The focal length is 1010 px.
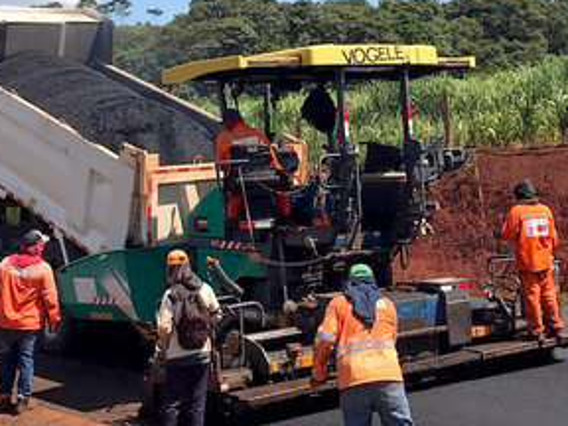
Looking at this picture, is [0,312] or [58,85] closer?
[0,312]

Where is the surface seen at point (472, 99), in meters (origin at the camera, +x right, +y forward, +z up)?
(4.08, 21.75, 2.46)

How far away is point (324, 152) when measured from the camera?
8539 millimetres

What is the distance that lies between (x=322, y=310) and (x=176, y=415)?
1548 millimetres

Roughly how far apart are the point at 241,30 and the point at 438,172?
26251 millimetres

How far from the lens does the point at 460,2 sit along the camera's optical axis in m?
43.3

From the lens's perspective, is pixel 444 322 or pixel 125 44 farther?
pixel 125 44

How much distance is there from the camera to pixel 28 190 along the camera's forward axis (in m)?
11.2

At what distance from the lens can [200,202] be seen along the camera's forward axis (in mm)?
9722

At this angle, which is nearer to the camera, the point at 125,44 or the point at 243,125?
the point at 243,125

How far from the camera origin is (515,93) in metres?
21.1

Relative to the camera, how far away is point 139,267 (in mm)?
9506

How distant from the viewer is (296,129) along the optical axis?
30.0ft

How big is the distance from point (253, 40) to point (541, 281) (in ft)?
84.1

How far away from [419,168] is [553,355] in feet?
8.76

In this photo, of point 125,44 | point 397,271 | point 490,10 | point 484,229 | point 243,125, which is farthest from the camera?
point 490,10

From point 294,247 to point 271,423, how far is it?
58.1 inches

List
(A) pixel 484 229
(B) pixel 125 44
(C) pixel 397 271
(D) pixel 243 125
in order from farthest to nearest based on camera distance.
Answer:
(A) pixel 484 229, (B) pixel 125 44, (C) pixel 397 271, (D) pixel 243 125

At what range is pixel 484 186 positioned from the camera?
19426 mm

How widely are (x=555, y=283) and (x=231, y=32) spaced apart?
25.0 m

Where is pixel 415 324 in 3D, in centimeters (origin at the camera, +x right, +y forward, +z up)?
(112, 865, -95)

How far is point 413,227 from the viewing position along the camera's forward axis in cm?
876

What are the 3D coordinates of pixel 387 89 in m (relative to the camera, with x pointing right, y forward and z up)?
(0.97, 9.42, 1.16)
